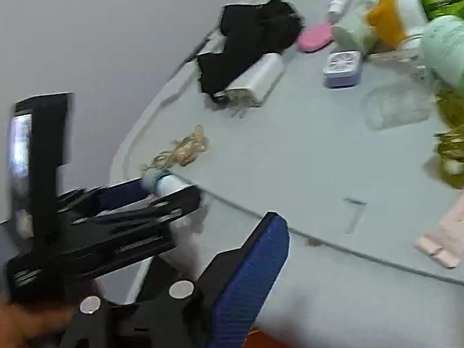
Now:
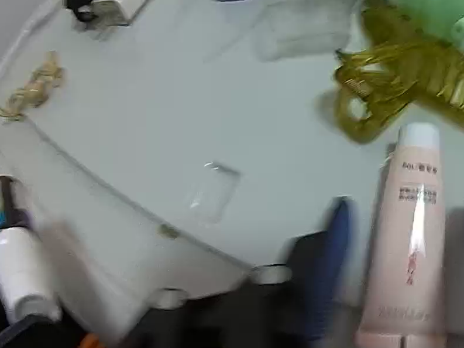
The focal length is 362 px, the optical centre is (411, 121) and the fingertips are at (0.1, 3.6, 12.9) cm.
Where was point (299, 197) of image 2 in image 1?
[408, 215]
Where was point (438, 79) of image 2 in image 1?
out of view
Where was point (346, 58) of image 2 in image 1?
[443, 137]
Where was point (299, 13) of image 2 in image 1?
[394, 96]
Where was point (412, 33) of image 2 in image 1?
out of view
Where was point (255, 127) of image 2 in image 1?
[374, 174]
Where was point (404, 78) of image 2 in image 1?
out of view
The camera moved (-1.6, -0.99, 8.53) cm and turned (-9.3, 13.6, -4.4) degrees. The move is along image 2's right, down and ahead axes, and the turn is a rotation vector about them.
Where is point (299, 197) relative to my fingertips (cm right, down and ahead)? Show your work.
Same point in image 1: (408, 215)
Lens distortion: small
Without the rotation = (408, 215) rotated by (9.3, -13.6, 4.4) degrees = (316, 152)
Parallax in y = 152 − 197 = -45 px
Pixels from centre = 152 − 121 = 31 px
Depth = (focal length × move down − pixels from centre × move ahead) ÷ parallax = (362 × (-0.99) − 31 × 8.53) ÷ (-45) = (-358.38 − 264.43) ÷ (-45) = -622.81 ÷ (-45) = 13.8 cm
Right of the camera ≈ -4.5 cm
Down from the camera ≈ 3.1 cm
Offset = (right, down, depth) − fingertips = (-4.5, 3.1, 13.8) − (0.1, 3.6, 12.9) = (-4.6, -0.5, 0.9) cm
Between the fingers? maybe
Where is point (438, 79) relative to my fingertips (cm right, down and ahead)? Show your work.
Same point in image 1: out of view, so can't triangulate
Depth ≈ 14.4 cm
Right of the camera = (x − centre x) × depth ÷ focal length = (438 − 411) × 14.4 ÷ 362 = 1.1 cm
Down from the camera = (y − centre y) × depth ÷ focal length = (79 − 121) × 14.4 ÷ 362 = -1.7 cm
Offset = (right, down, depth) − fingertips = (1.1, -1.7, 14.4) − (0.1, 3.6, 12.9) = (1.0, -5.3, 1.5) cm
Between the fingers? no
